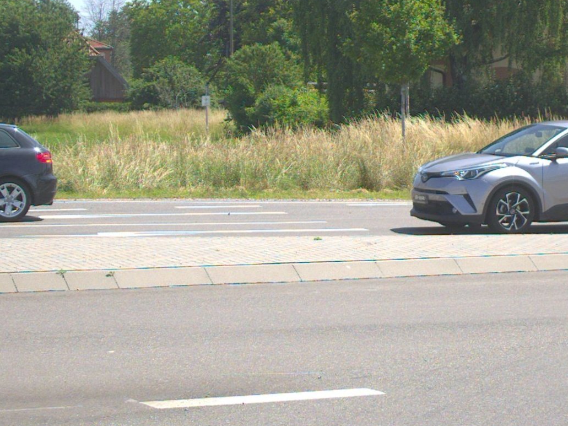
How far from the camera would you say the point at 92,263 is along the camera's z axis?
18.4m

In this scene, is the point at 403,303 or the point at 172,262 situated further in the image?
the point at 172,262

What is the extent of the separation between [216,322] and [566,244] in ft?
25.0

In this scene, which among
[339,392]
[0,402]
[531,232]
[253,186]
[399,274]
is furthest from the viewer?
[253,186]

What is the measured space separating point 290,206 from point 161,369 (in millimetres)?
17897

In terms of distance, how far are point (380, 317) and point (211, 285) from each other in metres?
2.87

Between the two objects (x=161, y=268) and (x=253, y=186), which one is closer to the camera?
(x=161, y=268)

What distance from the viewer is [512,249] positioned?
21033 millimetres

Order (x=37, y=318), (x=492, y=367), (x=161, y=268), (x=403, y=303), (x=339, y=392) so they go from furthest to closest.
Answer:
(x=161, y=268)
(x=403, y=303)
(x=37, y=318)
(x=492, y=367)
(x=339, y=392)

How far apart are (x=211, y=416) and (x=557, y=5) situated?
188ft

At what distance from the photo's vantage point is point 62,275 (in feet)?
57.5

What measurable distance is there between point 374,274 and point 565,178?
666cm

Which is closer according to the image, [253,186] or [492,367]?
[492,367]

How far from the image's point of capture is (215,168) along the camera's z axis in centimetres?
3669

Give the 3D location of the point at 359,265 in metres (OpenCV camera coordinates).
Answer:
(0.77, 0.54, 19.21)

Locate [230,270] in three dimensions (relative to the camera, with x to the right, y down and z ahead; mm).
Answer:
(-524, 553, 18393)

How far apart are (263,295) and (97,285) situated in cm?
158

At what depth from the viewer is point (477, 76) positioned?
6604 centimetres

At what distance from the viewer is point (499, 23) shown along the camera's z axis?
202 ft

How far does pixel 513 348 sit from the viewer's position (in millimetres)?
13859

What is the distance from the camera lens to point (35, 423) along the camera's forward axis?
10.1 metres

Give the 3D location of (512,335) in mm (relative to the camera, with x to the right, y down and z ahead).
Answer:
(1764, 942, 14587)

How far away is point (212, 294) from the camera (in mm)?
17271
